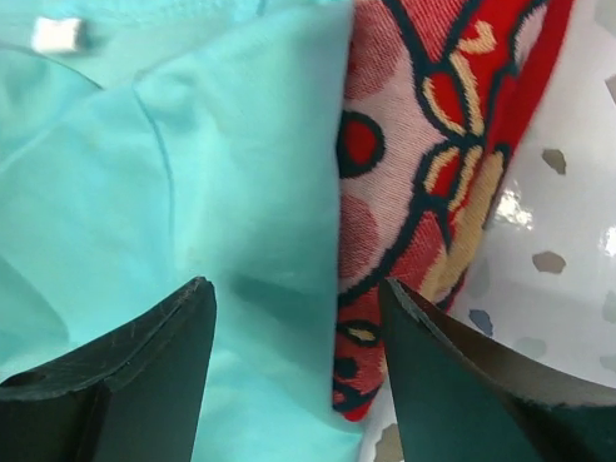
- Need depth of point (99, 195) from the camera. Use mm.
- 193mm
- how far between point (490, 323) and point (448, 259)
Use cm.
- 4cm
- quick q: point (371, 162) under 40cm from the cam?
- yes
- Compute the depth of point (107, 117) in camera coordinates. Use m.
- 0.17m
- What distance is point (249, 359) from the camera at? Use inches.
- 7in
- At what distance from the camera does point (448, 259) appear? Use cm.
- 16cm
